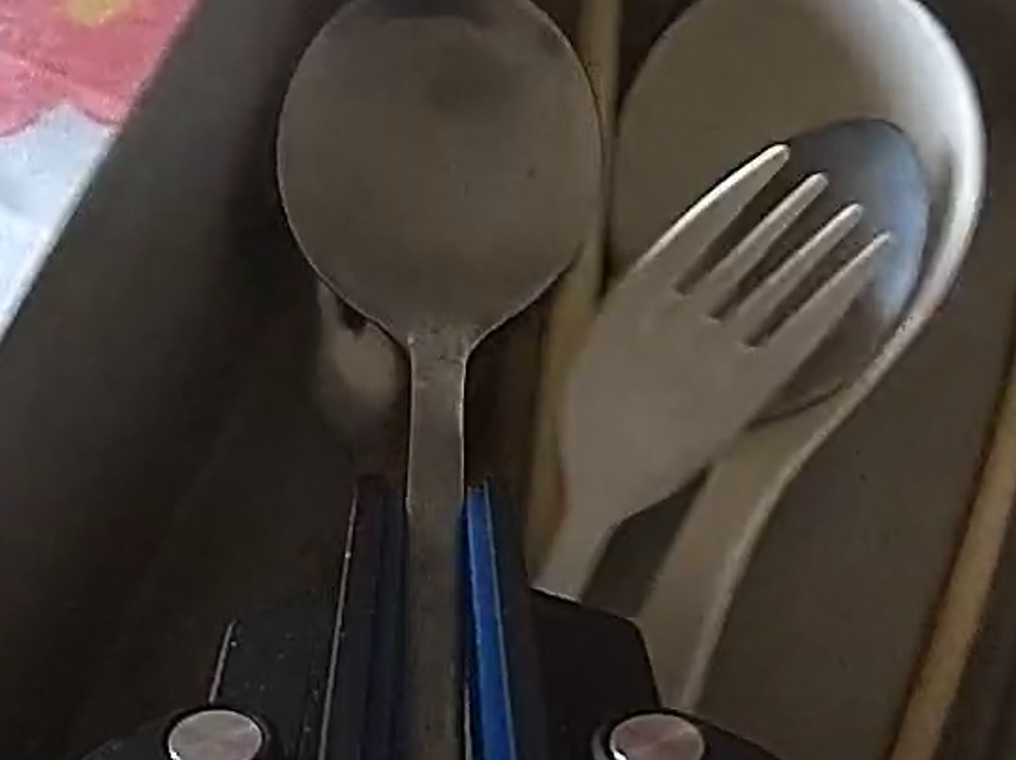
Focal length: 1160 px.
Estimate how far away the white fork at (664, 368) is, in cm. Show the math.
Actual span ≈ 2.4 cm
Edges: (597, 311), (742, 436)
Span in pixels = √((742 − 597)² + (436 − 311)²) = 191 px
Distance from the camera = focal length × actual span ÷ span in pixels = 1160 × 2.4 ÷ 191 = 14.6 cm
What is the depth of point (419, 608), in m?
0.110
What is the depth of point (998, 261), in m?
0.156
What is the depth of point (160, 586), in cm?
15.5
